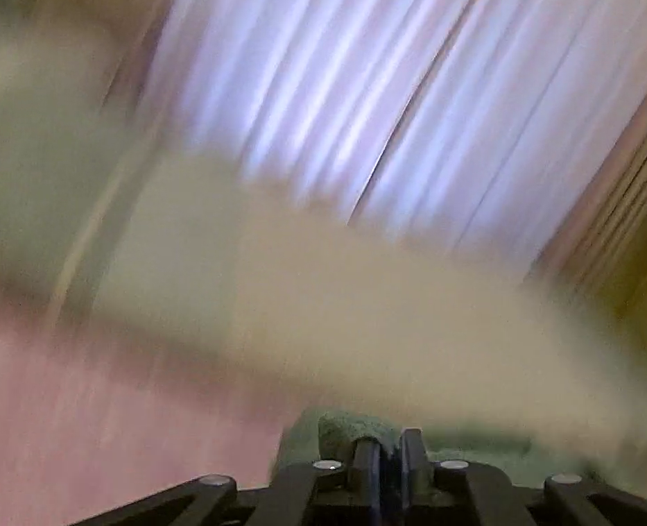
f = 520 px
<question>If I'm looking through this camera, how far away is the blanket located at <332, 303> in feet?</question>
<answer>about 3.2 feet</answer>
<question>Check: pixel <26, 422> nearer than 3.5 feet to camera?</question>
<answer>yes</answer>
<question>From the camera's point of view, which is nearer: pixel <576, 241> or pixel <201, 82>?</question>
<answer>pixel <201, 82></answer>
<question>Find the distance between pixel <385, 111> and the camera. I need it in feet.</question>
<answer>about 5.9 feet</answer>
